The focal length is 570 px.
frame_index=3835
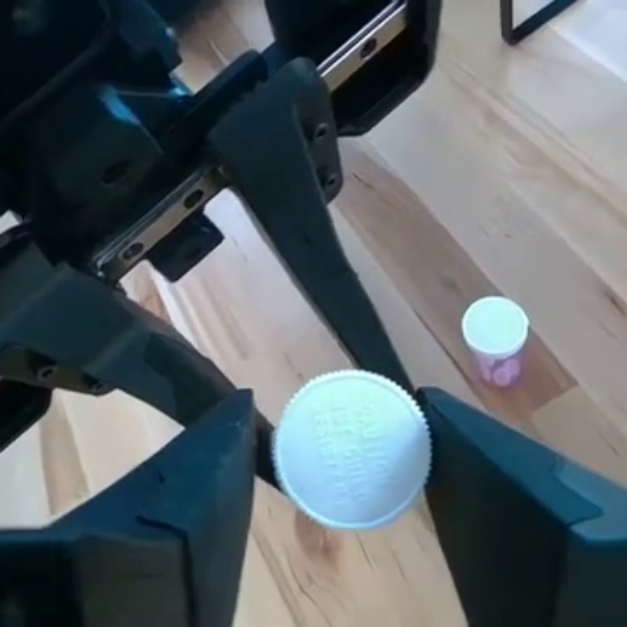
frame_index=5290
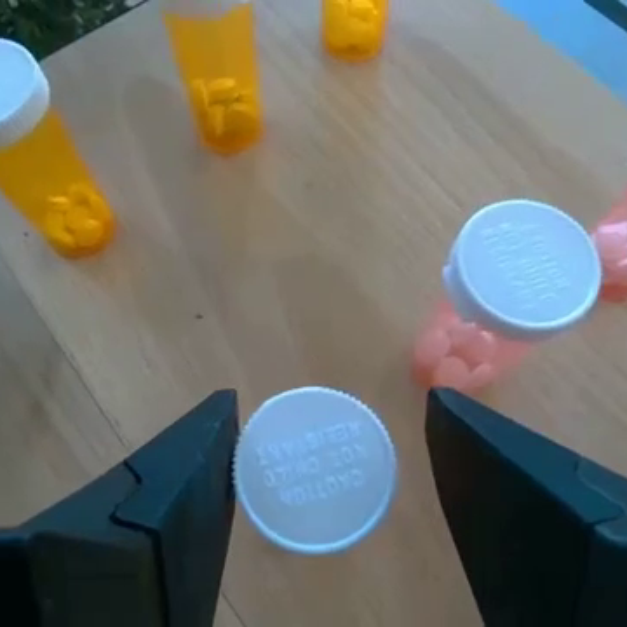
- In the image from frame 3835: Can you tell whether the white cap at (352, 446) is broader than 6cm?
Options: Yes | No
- No
